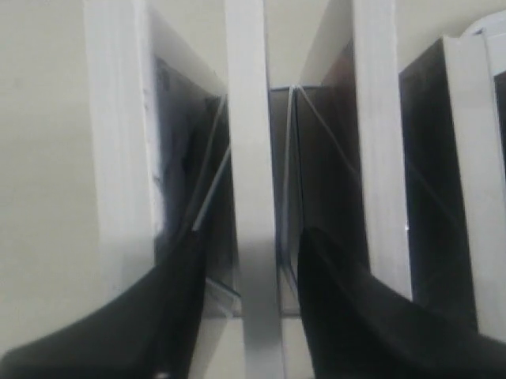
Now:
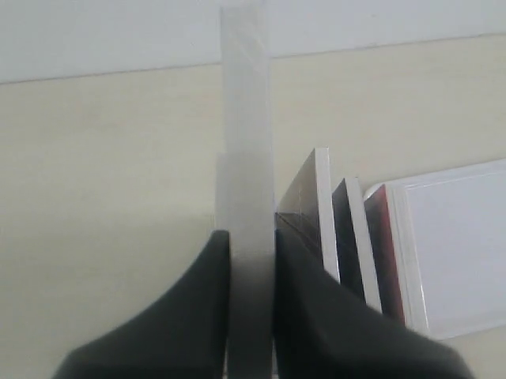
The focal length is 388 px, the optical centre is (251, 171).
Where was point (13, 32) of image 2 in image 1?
out of view
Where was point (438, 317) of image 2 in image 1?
out of view
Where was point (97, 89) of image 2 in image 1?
out of view
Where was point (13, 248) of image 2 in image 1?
out of view
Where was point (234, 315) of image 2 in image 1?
moved
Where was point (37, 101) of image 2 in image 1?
out of view
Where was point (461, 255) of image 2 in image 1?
out of view
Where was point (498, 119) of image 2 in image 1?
out of view
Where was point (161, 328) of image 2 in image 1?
on the gripper
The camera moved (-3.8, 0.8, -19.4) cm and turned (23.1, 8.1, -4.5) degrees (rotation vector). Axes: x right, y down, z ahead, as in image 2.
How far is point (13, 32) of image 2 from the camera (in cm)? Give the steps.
In image 1: out of view, so can't triangulate
Depth ≈ 51.5 cm
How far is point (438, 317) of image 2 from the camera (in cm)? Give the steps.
In image 1: out of view, so can't triangulate
Depth ≈ 46.7 cm
